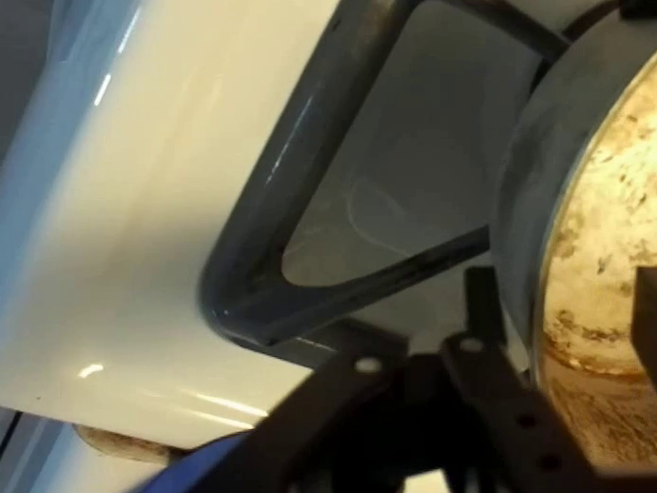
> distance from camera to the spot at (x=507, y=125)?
234 mm, roughly.
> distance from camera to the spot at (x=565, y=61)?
175 mm, roughly.
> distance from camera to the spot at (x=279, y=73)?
199 mm, roughly.
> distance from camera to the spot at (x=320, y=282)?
245 mm, roughly.
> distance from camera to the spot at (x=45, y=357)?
229 mm, roughly.
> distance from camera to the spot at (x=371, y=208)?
240 mm, roughly.
